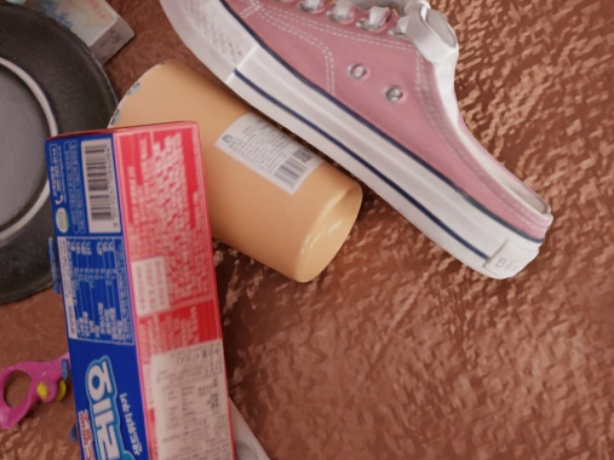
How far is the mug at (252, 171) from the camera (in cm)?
58.0
